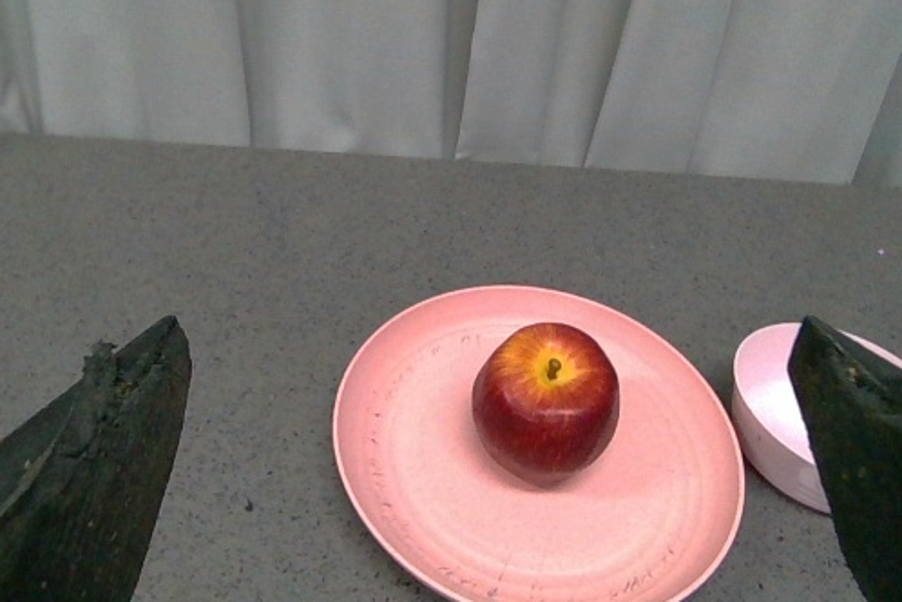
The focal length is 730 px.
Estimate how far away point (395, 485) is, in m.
0.396
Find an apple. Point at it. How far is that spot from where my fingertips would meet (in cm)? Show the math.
Where the fingertips would meet: at (488, 340), depth: about 10.2 cm
Apple: at (547, 401), depth: about 36.7 cm
Ahead = object depth - fingertip depth = 36.7 - 10.2 = 26.5 cm
Right of the fingertips: about 5.7 cm
Down from the fingertips: about 7.9 cm
Distance = sqrt(ahead^2 + right^2 + down^2) = sqrt(26.5^2 + 5.7^2 + 7.9^2) = 28.2 cm
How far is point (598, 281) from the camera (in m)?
0.568
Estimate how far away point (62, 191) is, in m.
0.634
